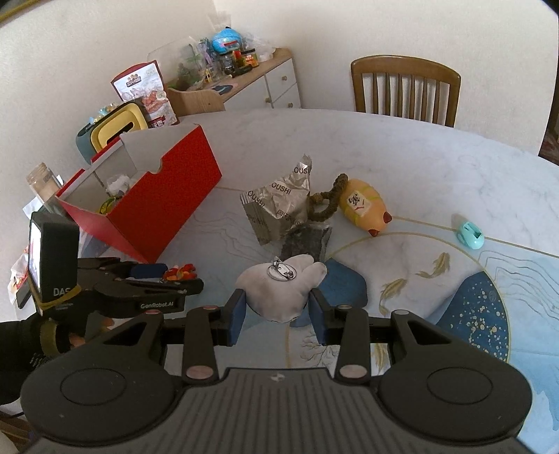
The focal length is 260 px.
Comparing the spot at (262, 331) and the white plush toy at pixel (280, 290), the smaller distance from the camera belongs to the white plush toy at pixel (280, 290).
The distance from the spot at (57, 246) to the spot at (191, 160) is 0.269 m.
The real-world distance between the spot at (262, 331) and the white plush toy at pixel (280, 290) is approximately 0.143 m.
